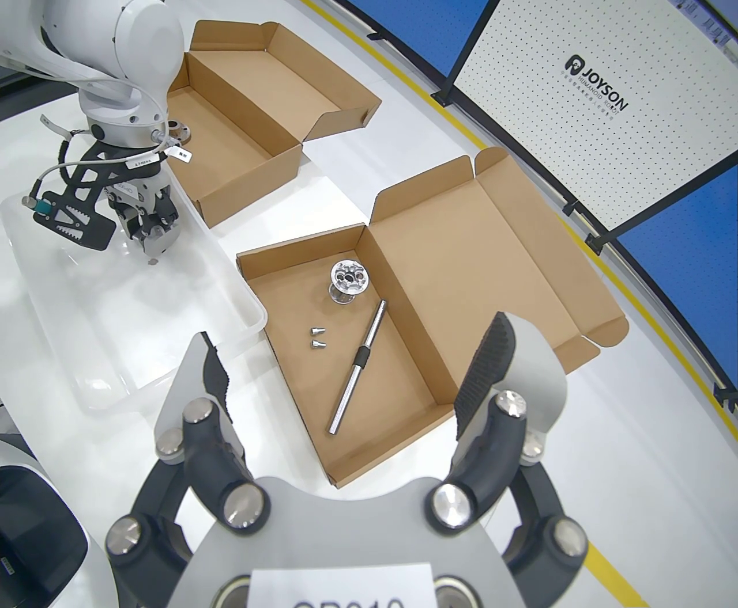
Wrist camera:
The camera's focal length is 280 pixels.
Which is closer to the camera if you compare the metal spool at column 346, row 280 and the spot at column 580, row 136?
Out of the metal spool at column 346, row 280 and the spot at column 580, row 136, closest to the camera is the metal spool at column 346, row 280.

Which is closer to the camera if you compare the spot at column 652, row 356 and the spot at column 283, row 422?
Out of the spot at column 652, row 356 and the spot at column 283, row 422, closest to the camera is the spot at column 283, row 422.

Which is closer to the camera if you compare the long steel rod at column 361, row 365 and the spot at column 125, row 541?
Out of the long steel rod at column 361, row 365 and the spot at column 125, row 541, closest to the camera is the spot at column 125, row 541.

